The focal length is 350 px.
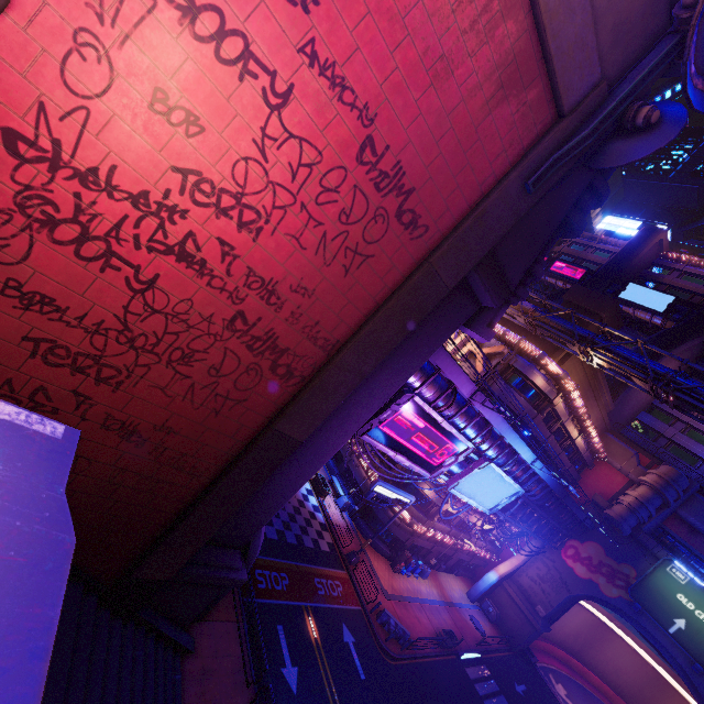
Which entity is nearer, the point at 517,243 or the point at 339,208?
the point at 339,208

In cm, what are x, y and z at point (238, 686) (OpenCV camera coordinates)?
(-465, 1368, 1438)

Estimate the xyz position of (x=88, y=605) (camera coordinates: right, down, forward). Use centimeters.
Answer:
(-746, 718, 997)

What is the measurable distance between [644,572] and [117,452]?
4833 cm

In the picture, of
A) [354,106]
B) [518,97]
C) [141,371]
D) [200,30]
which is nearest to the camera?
[200,30]

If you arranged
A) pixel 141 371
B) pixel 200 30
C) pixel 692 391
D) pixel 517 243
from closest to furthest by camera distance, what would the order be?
pixel 200 30 < pixel 141 371 < pixel 517 243 < pixel 692 391

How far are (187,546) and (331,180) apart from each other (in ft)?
36.4

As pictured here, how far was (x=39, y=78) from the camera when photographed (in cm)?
518

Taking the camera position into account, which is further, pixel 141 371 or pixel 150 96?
pixel 141 371

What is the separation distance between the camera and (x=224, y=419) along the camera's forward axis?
9.45 meters

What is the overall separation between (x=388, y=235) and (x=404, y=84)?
3.05 m

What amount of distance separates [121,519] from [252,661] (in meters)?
10.4

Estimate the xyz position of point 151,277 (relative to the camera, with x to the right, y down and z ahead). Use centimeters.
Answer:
(-403, -149, 706)

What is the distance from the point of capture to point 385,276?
9352 millimetres

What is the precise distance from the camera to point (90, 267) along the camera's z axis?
6562 millimetres

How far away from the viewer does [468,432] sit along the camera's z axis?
63.6 ft

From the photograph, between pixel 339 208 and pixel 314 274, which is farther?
pixel 314 274

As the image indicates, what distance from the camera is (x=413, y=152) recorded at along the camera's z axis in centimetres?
803

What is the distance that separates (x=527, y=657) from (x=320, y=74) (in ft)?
180

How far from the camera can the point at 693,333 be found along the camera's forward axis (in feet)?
144

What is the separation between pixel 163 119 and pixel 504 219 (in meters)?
8.27

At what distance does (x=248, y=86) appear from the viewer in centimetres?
623

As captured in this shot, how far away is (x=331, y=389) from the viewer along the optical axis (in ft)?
33.1
